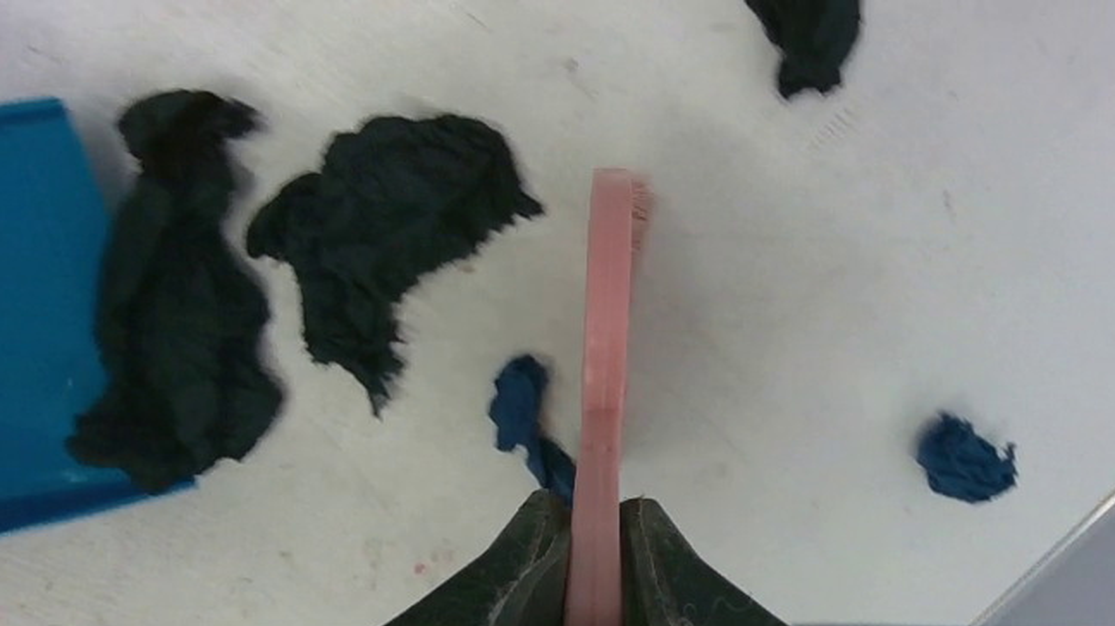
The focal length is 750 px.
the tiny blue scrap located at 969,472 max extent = 1.6 inches
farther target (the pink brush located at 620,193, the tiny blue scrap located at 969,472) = the tiny blue scrap
